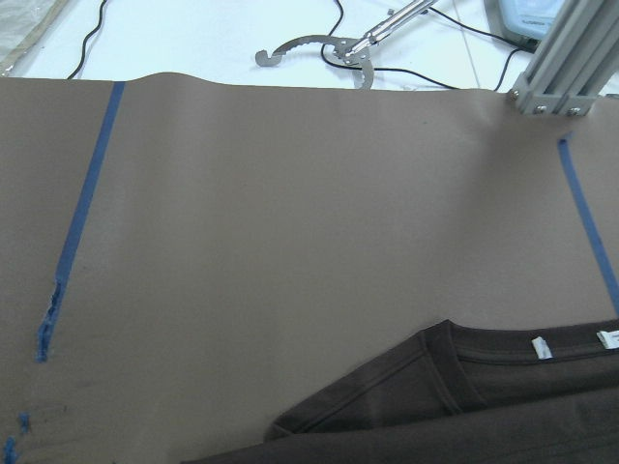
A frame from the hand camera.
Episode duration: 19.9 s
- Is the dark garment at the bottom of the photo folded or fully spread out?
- Folded
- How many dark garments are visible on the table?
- One
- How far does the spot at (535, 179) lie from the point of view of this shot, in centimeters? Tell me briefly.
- I'd estimate 38.3cm.
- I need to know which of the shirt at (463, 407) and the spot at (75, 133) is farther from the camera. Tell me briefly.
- The spot at (75, 133) is farther.
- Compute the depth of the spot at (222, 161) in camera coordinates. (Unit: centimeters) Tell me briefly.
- Close to 37.4cm.
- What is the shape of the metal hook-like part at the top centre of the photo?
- Curved
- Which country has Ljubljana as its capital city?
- Slovenia
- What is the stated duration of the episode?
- 19.9 s
